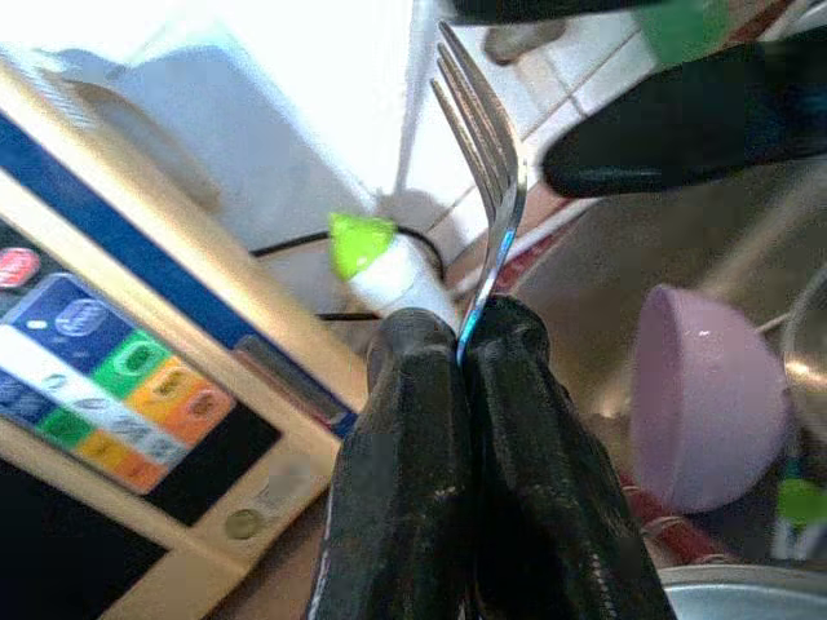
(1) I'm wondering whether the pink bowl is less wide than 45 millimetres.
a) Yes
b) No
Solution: b
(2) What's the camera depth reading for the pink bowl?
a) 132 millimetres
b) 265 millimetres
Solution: b
